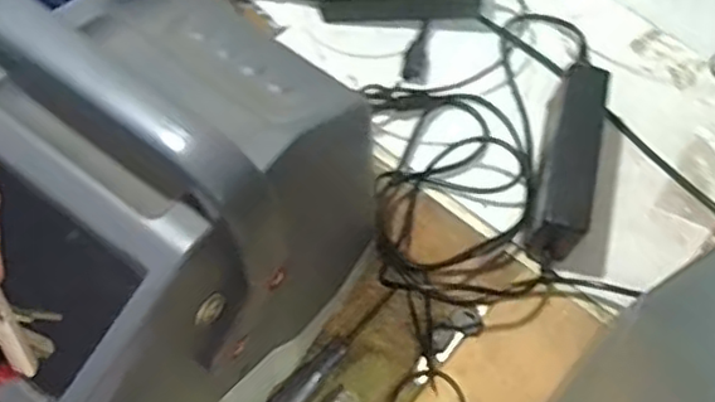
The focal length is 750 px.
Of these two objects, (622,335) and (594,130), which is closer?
(622,335)

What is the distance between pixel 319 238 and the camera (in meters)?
0.528

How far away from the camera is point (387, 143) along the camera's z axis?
741 mm

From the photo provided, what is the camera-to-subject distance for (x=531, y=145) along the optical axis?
744mm

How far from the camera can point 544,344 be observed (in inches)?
25.77

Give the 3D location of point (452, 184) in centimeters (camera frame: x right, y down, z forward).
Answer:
(9.2, -1.5, 72.9)

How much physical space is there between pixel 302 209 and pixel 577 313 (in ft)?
1.030

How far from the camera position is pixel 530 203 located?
0.702 m

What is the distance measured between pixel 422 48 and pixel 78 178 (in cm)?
46.7

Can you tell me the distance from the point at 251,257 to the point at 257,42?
144 millimetres

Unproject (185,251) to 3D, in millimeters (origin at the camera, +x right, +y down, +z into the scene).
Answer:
(-86, 26, 378)

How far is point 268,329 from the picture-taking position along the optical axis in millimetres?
527

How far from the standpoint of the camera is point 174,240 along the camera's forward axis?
0.379 metres

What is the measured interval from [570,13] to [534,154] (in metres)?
0.182

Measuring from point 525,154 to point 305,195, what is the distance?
33.0 cm

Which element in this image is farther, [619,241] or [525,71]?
[525,71]

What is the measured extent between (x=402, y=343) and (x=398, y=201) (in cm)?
14.5

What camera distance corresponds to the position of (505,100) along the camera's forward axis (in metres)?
0.773

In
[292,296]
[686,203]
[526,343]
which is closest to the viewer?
[292,296]

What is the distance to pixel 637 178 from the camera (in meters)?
0.732

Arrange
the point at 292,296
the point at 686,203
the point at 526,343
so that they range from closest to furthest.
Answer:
the point at 292,296 < the point at 526,343 < the point at 686,203

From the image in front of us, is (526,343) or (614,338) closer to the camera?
(614,338)

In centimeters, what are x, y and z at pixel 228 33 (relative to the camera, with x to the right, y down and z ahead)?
(-8.4, -10.8, 50.6)
